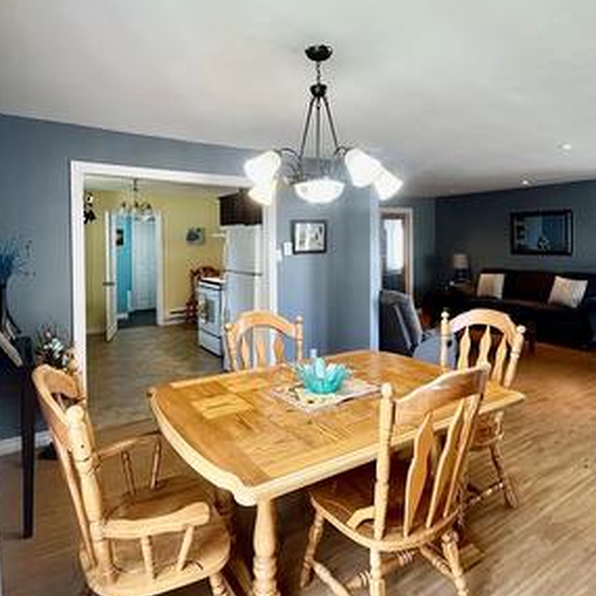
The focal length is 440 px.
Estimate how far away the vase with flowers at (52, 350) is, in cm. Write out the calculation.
Edge pixels: (55, 327), (55, 368)
Actual span ≈ 25.4 cm
Apparent span = 368 − 327 = 41 px
Depth = focal length × actual span / apparent span = 440 × 25.4 / 41 = 272.6 cm
